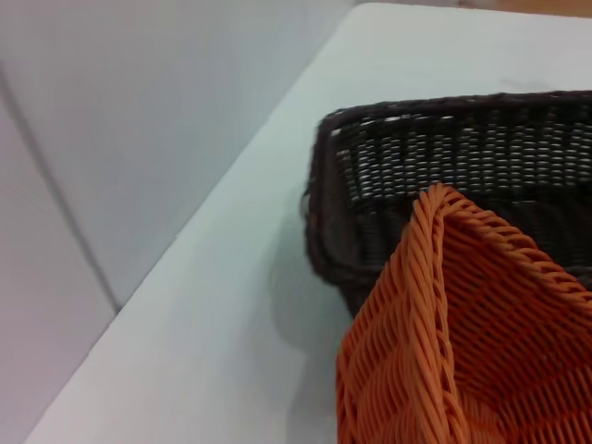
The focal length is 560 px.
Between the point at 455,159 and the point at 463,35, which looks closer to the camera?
the point at 455,159

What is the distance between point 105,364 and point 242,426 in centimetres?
13.3

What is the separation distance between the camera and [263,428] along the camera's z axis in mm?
409

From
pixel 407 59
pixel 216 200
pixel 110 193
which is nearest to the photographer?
pixel 110 193

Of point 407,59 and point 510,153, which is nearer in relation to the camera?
point 510,153

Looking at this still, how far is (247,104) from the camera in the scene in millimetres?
643

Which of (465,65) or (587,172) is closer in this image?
(587,172)

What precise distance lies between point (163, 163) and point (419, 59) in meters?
0.420

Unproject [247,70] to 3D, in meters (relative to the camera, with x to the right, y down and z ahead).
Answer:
(-0.047, -0.171, 0.626)

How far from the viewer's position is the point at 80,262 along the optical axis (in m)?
0.435

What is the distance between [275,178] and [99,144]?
0.750 feet

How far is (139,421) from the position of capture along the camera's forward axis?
1.398 feet

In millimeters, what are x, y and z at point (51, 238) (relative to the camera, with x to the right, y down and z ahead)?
(-168, 10, 401)

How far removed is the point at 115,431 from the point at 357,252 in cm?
25.1

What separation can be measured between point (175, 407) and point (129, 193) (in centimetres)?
17.7

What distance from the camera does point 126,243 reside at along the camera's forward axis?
0.484 m

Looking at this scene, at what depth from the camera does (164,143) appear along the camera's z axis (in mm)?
505

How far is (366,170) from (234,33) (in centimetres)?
19.8

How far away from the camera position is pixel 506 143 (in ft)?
1.742

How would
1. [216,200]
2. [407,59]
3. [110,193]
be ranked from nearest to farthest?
[110,193] < [216,200] < [407,59]

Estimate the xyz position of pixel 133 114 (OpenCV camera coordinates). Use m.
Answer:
(-0.126, -0.089, 0.456)

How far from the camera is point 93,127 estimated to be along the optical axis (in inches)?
16.41

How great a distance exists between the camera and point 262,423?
0.413 m
